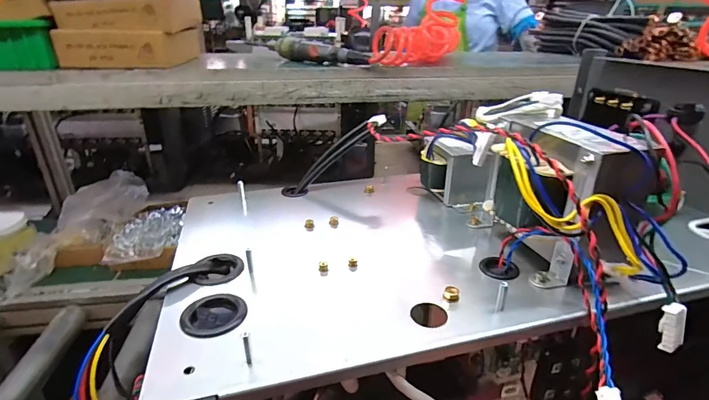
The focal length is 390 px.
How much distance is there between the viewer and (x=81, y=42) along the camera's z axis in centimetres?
59.8

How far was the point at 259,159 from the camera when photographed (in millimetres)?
1301

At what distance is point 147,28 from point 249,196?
14.84 inches

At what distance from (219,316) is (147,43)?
0.527 meters

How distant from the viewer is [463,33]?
157.9 cm

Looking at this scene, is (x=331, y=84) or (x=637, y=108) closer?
(x=637, y=108)

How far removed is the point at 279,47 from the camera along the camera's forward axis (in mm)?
736

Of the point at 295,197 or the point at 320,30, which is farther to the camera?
the point at 320,30

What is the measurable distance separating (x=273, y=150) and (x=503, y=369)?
3.549 ft

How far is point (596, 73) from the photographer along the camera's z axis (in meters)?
0.495

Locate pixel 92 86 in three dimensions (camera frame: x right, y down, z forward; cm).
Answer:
(-41.1, -17.8, 61.6)

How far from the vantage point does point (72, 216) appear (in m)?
0.844

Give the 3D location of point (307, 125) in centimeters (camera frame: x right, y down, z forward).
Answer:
(-14.6, -23.4, 123.4)

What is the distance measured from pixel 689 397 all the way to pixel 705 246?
17.3 centimetres

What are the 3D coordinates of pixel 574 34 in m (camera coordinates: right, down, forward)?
(0.481, -0.361, 0.859)

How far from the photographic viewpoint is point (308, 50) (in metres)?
0.699

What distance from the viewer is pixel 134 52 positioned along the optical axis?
2.022 ft

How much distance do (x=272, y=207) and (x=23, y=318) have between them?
0.649m

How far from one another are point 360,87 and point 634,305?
1.685 feet

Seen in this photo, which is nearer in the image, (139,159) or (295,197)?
(295,197)

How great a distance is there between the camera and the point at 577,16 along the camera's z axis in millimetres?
891

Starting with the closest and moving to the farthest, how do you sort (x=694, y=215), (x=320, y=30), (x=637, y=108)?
(x=694, y=215) < (x=637, y=108) < (x=320, y=30)

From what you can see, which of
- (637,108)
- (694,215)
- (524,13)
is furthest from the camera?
(524,13)
